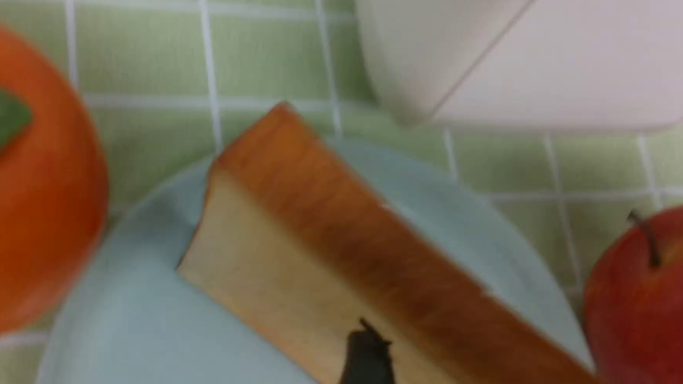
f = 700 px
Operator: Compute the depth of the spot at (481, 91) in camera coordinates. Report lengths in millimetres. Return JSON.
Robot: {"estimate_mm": 246}
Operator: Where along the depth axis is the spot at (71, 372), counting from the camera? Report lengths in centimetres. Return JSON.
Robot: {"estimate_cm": 19.7}
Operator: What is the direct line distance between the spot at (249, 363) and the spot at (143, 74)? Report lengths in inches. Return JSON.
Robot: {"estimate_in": 4.3}
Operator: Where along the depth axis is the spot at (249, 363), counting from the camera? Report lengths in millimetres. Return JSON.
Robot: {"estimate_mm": 226}
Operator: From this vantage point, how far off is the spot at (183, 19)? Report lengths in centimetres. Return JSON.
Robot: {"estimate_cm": 26.5}
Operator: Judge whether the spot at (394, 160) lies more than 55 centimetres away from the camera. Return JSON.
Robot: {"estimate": false}
